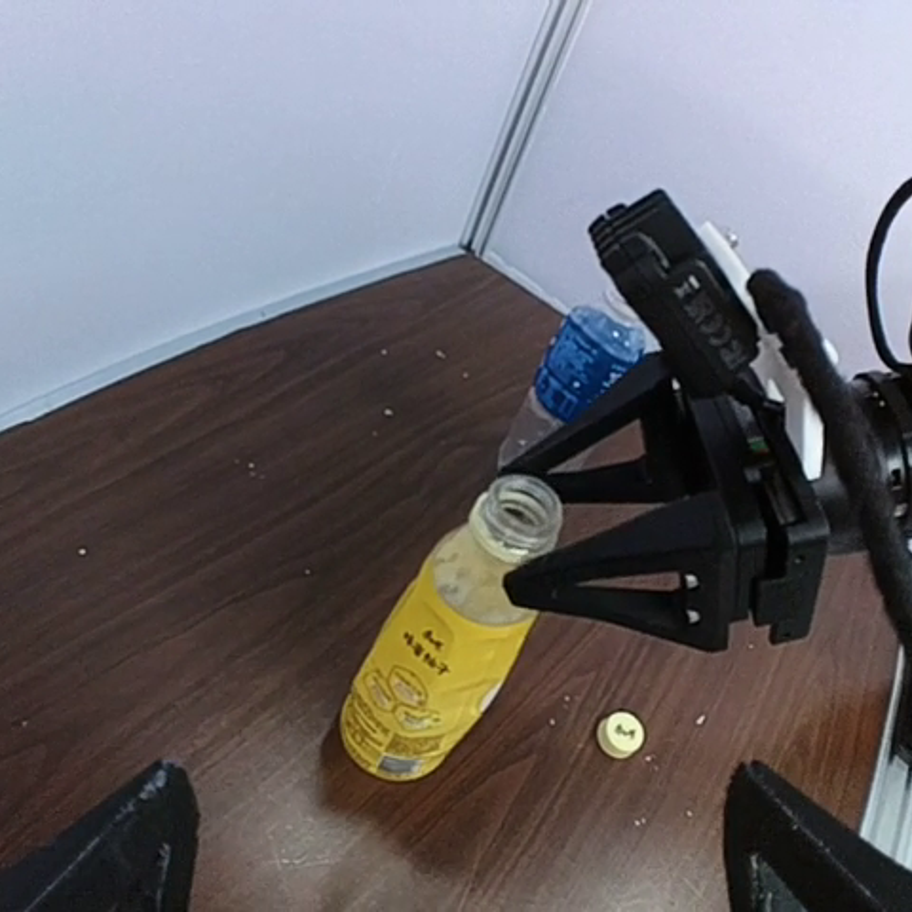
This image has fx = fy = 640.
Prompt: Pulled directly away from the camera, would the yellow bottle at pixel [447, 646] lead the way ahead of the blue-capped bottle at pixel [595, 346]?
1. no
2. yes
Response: 1. no

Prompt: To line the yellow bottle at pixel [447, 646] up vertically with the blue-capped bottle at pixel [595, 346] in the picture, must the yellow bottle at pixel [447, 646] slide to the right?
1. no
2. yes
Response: 2. yes

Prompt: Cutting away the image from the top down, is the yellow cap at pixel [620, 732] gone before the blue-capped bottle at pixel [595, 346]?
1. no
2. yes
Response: 1. no

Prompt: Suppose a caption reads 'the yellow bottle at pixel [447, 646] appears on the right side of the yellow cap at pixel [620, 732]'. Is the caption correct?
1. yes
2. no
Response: 2. no

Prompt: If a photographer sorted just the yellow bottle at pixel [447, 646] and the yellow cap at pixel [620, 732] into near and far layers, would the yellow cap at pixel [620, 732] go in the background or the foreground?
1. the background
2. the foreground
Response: 1. the background

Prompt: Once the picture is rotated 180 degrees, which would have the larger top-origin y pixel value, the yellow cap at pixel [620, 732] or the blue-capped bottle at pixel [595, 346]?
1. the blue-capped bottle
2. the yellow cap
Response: 1. the blue-capped bottle

